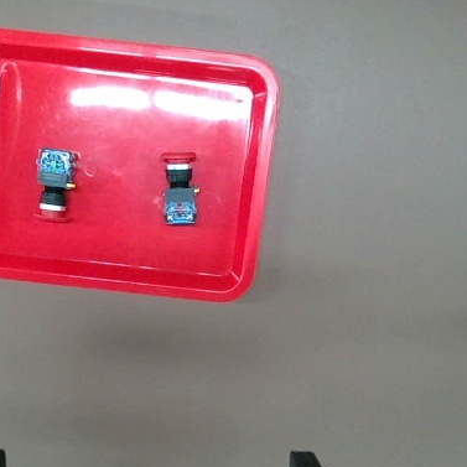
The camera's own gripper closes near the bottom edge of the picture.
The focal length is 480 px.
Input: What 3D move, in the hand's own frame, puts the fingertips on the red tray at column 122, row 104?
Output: Shift 2.1 inches left, 8.8 inches up and 15.2 inches forward.
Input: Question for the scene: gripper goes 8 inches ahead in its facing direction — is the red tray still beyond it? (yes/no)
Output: yes
